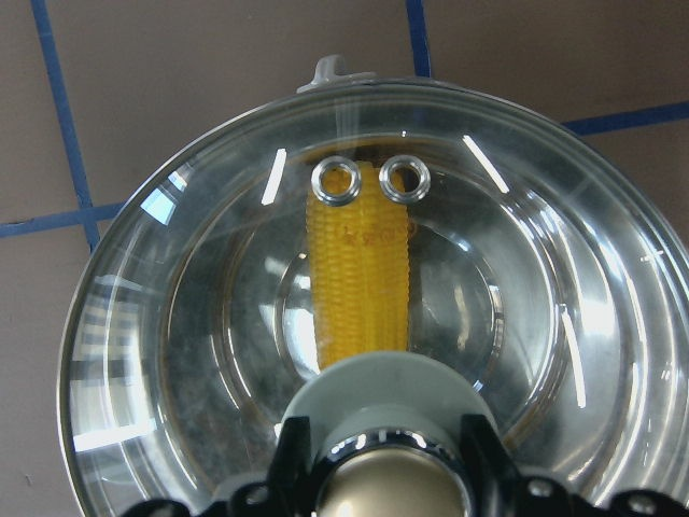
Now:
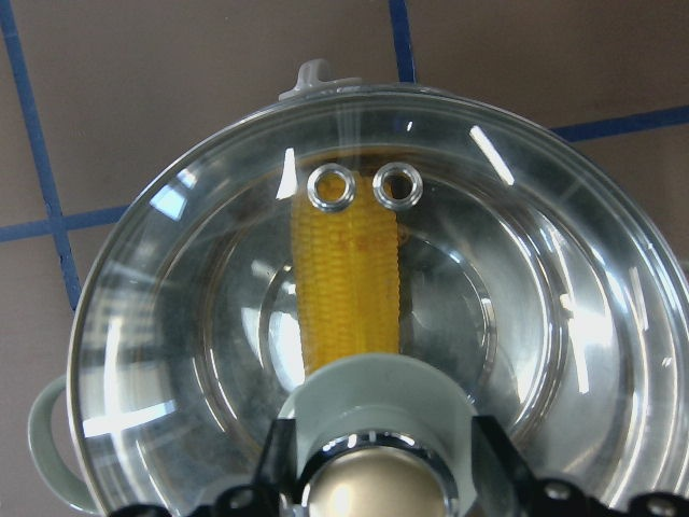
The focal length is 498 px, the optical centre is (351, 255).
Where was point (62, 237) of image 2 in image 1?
[92, 227]
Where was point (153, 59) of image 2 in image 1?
[177, 57]
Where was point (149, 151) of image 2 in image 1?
[173, 145]
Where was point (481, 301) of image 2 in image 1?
[489, 289]
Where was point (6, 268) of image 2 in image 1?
[41, 256]
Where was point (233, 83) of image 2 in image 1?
[253, 79]
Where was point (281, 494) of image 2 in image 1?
on the gripper
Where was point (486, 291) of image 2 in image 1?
[494, 280]
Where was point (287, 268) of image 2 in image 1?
[302, 256]
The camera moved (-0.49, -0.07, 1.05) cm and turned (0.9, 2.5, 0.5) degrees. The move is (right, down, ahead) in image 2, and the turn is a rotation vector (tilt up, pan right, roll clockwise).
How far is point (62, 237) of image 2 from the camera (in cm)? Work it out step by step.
In image 1: (92, 227)
Lens distortion: small
Without the rotation = (92, 227) rotated by (-0.9, -2.5, -0.5) degrees = (64, 237)
Shift in x = 64 - 62 = 2 px, too small to triangulate
Depth by eye ≈ 32.7 cm
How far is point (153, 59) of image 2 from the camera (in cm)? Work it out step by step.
In image 1: (177, 57)
Lens distortion: small
Without the rotation = (177, 57) rotated by (-0.9, -2.5, -0.5) degrees = (152, 64)
Shift in y = 64 - 59 = 5 px, too small to triangulate
Depth by eye ≈ 30.5 cm
